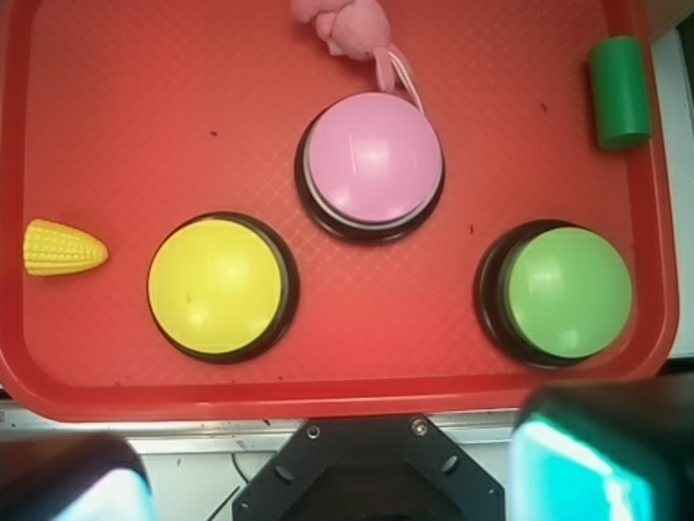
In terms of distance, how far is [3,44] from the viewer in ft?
0.93

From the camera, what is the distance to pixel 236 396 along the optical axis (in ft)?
0.90

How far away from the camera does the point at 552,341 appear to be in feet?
0.85

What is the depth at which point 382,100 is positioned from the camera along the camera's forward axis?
278mm

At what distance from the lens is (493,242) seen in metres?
0.30

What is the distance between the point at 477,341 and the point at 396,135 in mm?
130

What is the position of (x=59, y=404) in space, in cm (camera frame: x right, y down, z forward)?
(-16.5, 8.2, 26.2)

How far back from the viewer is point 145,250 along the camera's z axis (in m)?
0.29

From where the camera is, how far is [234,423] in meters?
0.28

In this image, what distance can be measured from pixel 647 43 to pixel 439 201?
0.18m

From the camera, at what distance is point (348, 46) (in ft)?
0.98

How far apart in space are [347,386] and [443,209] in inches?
4.83

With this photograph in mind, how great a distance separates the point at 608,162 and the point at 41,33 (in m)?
0.37

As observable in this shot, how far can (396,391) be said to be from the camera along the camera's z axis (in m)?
0.28

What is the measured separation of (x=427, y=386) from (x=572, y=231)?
12.0 centimetres

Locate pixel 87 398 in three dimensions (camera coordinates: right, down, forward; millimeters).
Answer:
(-151, 80, 268)

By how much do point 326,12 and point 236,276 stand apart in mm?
172

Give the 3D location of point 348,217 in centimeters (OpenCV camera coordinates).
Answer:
(0.1, -2.4, 27.5)
